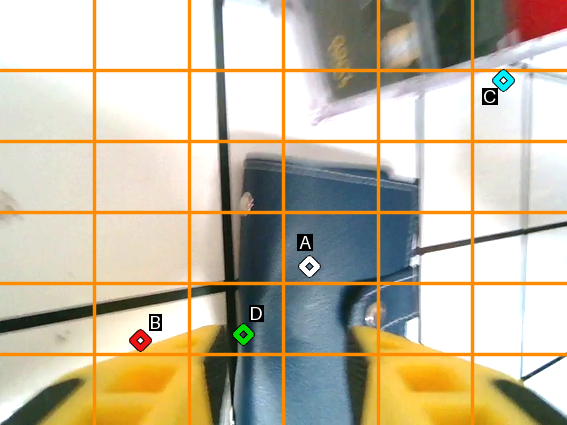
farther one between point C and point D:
point C
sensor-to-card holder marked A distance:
12 cm
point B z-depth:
11 cm
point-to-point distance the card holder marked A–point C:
18 cm
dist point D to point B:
3 cm
